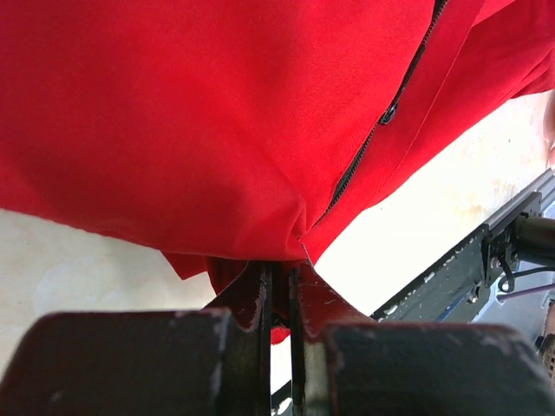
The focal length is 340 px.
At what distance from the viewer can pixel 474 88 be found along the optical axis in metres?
0.236

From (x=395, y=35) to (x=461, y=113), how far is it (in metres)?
0.115

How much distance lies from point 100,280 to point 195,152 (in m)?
0.065

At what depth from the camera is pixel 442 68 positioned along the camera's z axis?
0.679 ft

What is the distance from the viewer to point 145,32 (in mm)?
110

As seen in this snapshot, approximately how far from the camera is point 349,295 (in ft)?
0.806

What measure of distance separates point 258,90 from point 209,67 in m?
0.021

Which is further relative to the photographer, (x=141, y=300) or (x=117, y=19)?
(x=141, y=300)

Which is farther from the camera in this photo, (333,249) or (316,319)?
(333,249)

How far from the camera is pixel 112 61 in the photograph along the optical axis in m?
0.107

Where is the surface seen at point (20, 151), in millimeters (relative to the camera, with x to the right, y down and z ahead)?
(-82, -18, 105)

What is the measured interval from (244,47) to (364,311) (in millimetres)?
213

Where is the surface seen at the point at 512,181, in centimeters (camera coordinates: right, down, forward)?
(30.0, -3.5, 43.7)

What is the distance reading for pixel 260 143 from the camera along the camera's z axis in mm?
139

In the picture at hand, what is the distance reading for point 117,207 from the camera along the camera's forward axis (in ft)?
0.391

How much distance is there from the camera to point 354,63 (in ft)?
0.483

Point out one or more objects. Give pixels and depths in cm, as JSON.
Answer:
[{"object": "red fabric", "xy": [276, 234], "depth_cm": 11.9}]

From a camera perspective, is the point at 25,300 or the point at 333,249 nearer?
the point at 25,300
